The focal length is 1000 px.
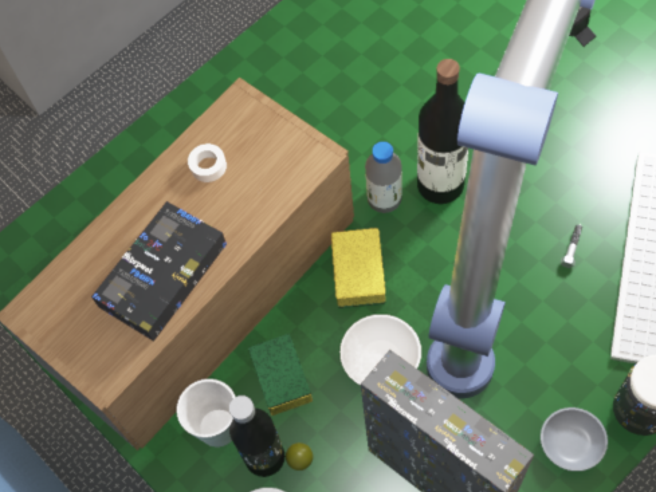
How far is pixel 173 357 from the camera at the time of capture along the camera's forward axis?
135.8 cm

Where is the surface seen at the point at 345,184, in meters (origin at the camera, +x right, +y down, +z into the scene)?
(0.026, -0.091, 1.491)

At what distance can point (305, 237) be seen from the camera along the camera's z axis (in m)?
1.487

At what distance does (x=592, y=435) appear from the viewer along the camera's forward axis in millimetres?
1410

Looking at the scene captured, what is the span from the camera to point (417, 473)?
4.339 feet

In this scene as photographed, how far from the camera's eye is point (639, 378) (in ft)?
4.336

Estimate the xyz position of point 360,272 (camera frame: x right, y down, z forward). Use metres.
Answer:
(0.049, 0.041, 1.518)

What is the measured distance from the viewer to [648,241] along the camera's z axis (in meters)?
1.532

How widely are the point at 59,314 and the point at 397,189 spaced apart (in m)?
0.550

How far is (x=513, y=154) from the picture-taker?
1.003 metres

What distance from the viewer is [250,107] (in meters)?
1.485

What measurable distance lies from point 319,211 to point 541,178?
38.6cm
